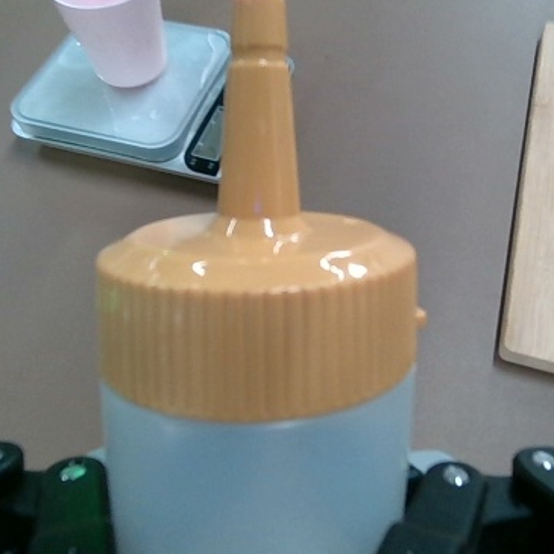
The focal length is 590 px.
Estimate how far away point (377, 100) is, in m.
0.505
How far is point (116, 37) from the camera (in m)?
0.417
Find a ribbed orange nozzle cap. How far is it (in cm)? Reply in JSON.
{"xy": [263, 308], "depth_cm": 7.7}
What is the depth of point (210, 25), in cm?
57.3
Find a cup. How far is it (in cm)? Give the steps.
Pixel: (114, 43)
Endpoints: (66, 23), (161, 10)
Span in the image = sqrt((161 - 66)**2 + (23 - 10)**2) = 96 px
Real span ~ 6.6 cm
Distance from the camera = focal length * real span / span in the image = 590 * 6.6 / 96 = 40.6 cm
